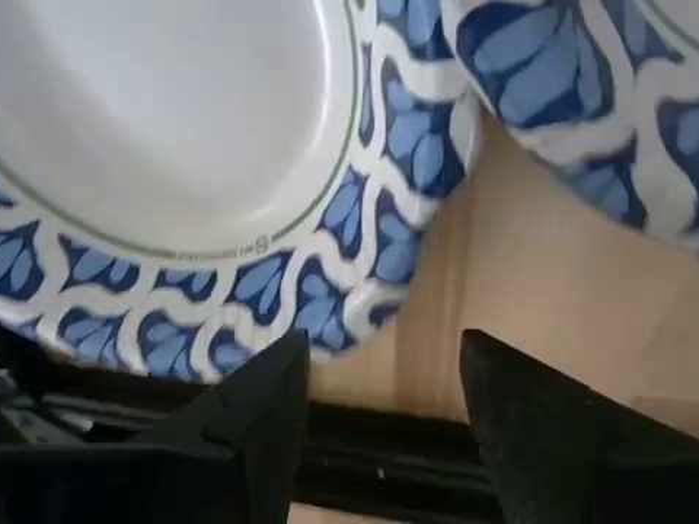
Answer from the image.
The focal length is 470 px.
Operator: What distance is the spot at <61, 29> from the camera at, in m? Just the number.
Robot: 0.128
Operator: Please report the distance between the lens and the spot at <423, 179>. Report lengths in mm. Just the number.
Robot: 87
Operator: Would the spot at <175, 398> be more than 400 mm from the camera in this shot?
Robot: No.
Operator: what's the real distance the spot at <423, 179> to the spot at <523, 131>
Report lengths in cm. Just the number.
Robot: 1.9
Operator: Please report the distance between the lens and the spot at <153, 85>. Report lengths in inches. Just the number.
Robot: 5.2
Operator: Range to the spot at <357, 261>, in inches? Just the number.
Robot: 4.4
